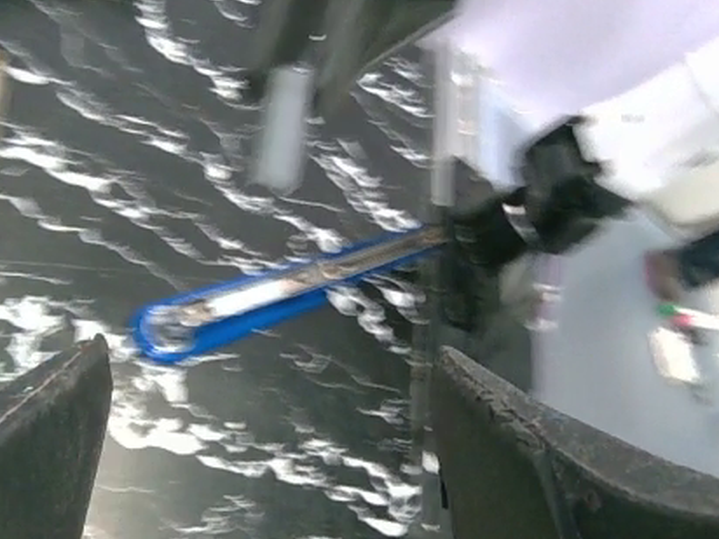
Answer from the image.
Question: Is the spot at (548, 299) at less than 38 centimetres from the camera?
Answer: no

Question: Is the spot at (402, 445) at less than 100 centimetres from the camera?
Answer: yes

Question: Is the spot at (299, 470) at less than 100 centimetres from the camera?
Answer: yes

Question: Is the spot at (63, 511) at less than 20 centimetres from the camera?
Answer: yes

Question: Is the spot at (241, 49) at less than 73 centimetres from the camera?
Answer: yes

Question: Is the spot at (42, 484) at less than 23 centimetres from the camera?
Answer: yes

